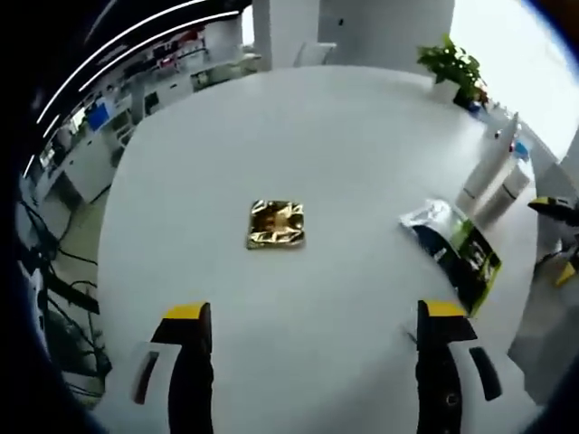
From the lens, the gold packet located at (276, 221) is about 21.7 cm away.
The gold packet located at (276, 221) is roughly 6.1 cm across.
